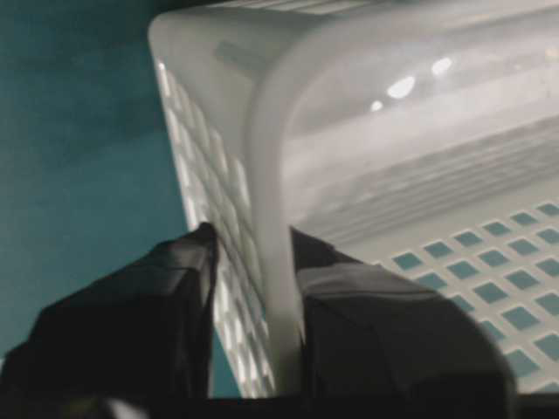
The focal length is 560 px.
point <62, 110> depth (from camera) (meters): 0.18
distance from camera to point <42, 235> (meters): 0.19
range to point <118, 52> (meters): 0.18
Euclidean point <65, 140>–point <44, 233> (meters): 0.03
point <70, 157> camera depth (meters): 0.18
distance point <118, 52> to point <42, 235> (meters): 0.07
point-to-point distance point <70, 157>–point <65, 102> (meters): 0.02
